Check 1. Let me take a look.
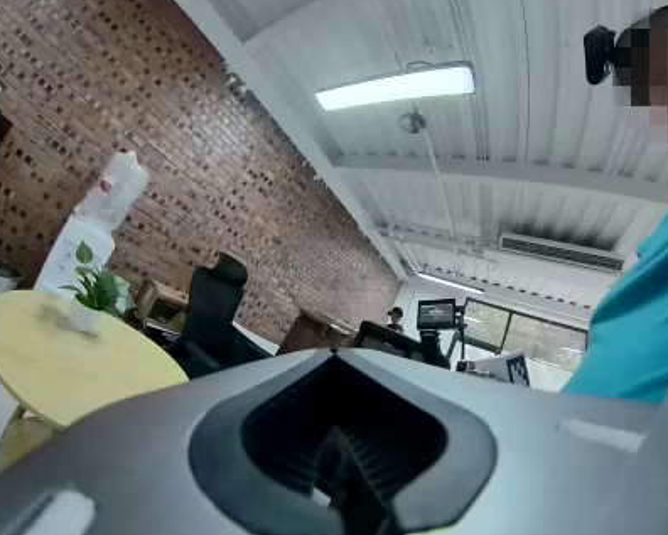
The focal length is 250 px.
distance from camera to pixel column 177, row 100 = 6.3 feet
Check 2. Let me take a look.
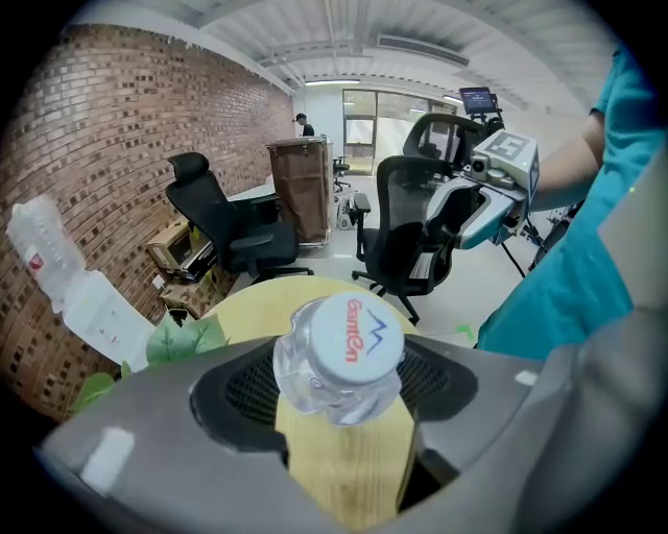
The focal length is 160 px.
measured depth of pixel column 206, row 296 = 3.5 feet
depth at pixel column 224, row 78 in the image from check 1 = 7.1 feet
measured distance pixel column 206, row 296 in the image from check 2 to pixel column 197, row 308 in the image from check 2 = 0.4 feet
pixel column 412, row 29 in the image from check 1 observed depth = 4.6 feet
